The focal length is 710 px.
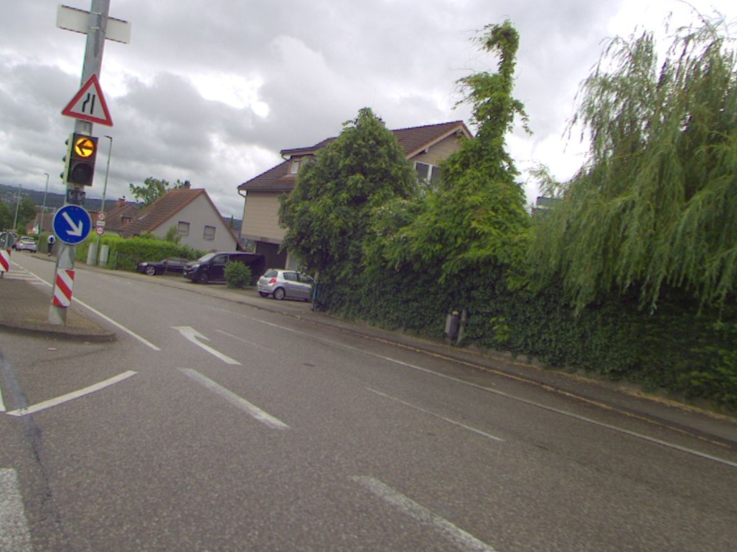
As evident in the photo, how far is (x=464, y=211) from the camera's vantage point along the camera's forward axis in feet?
65.9

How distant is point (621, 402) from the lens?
14.3 meters

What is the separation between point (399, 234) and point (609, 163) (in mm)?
8069

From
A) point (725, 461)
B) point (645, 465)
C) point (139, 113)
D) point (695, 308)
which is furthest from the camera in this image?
point (695, 308)

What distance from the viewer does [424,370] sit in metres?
14.8

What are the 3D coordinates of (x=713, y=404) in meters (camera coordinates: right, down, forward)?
(6.57, 2.38, 14.50)

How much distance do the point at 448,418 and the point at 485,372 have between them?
7801 millimetres

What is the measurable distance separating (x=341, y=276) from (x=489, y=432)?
698 inches

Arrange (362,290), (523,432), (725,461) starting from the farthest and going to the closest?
1. (362,290)
2. (725,461)
3. (523,432)

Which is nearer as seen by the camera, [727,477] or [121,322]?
[727,477]

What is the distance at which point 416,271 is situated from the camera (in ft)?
70.7

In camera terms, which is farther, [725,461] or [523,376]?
[523,376]

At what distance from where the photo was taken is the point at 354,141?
89.6ft

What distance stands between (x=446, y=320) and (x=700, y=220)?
31.7ft

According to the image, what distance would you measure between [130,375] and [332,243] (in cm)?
1823

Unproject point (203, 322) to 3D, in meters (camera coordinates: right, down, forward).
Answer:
(-4.16, 1.12, 17.40)

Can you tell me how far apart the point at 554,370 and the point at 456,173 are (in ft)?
20.0

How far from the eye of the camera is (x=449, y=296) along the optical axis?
839 inches

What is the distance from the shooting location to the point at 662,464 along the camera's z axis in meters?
8.64

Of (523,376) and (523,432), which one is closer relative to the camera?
(523,432)

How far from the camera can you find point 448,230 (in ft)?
65.9

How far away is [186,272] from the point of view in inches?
1601

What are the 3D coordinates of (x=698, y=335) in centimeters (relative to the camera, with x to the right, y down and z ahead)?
(634, 110, 1461)
